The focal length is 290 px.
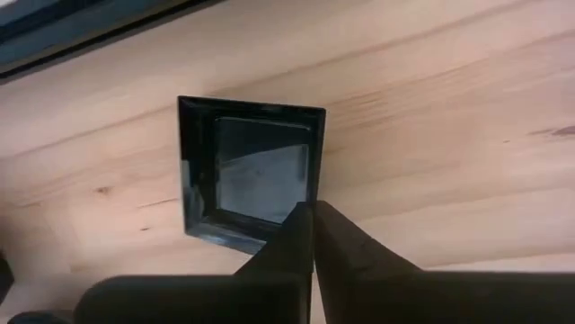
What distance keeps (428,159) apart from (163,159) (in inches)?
4.81

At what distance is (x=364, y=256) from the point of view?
6.6cm

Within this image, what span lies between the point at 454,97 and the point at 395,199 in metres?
0.048

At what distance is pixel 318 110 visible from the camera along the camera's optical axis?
0.349 ft

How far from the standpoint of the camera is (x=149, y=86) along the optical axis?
135 millimetres

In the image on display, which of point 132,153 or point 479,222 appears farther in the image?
point 132,153

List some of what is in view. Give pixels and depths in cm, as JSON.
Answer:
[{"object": "square plate", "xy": [256, 171], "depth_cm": 12.9}]

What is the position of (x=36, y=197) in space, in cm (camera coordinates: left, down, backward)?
(14.2, 1.9, -16.5)

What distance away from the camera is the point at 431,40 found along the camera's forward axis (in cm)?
11.0

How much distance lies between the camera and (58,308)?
186 mm

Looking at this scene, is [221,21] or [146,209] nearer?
[221,21]

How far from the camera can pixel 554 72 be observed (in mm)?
106

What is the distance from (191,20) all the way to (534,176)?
0.155 m

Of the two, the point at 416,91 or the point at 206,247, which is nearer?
the point at 416,91

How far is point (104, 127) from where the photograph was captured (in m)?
0.145

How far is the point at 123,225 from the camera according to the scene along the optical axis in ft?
0.522

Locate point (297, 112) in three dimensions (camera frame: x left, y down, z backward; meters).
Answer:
(-0.005, -0.020, -0.110)

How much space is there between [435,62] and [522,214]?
0.241ft
